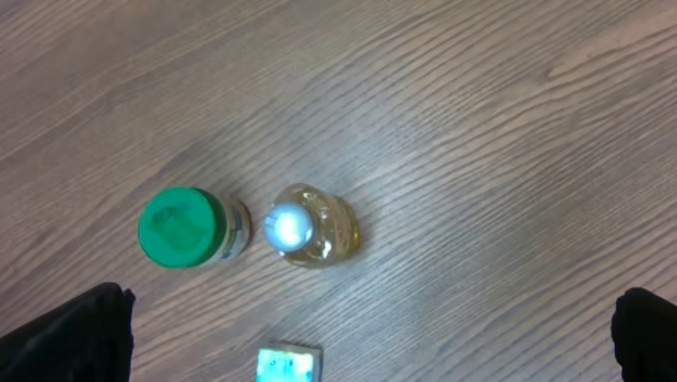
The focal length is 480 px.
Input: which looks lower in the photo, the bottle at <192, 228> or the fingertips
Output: In the photo, the fingertips appear lower than the bottle at <192, 228>.
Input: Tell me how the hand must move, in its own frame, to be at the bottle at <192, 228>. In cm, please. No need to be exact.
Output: It's 16 centimetres to the left, 16 centimetres down and 25 centimetres forward.
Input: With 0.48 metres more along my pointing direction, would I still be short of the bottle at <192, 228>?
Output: No.
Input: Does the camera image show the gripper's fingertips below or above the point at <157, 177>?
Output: In the camera image, the gripper's fingertips are below the point at <157, 177>.
